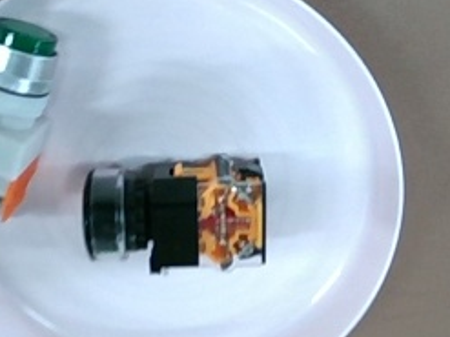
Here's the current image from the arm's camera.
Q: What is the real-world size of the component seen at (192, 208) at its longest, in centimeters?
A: 6.6 cm.
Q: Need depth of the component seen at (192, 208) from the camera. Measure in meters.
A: 0.259 m.
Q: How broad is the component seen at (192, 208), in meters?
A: 0.040 m.
